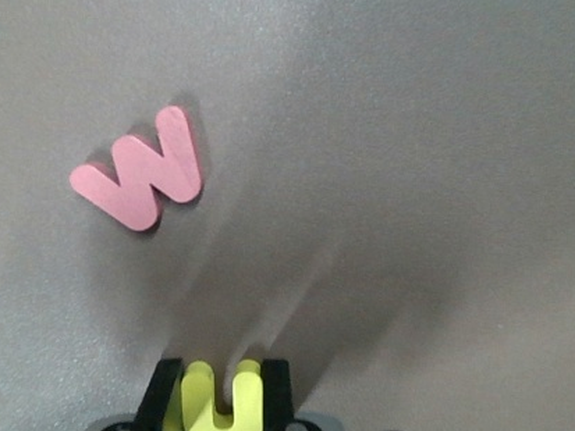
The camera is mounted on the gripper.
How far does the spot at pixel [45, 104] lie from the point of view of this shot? 6in
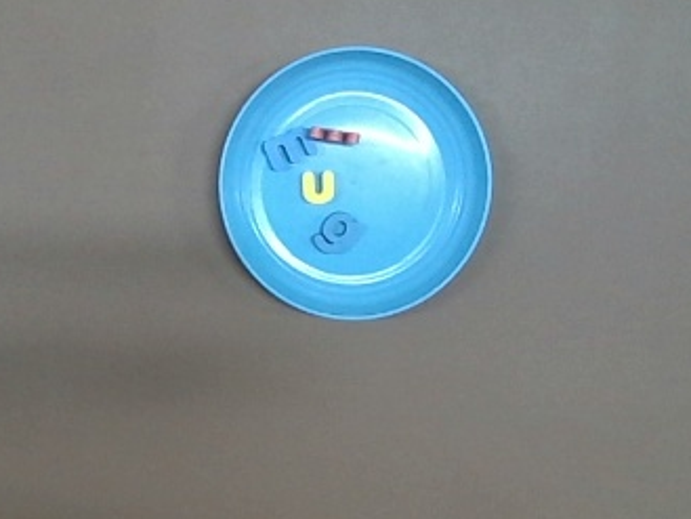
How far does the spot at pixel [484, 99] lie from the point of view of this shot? 24in
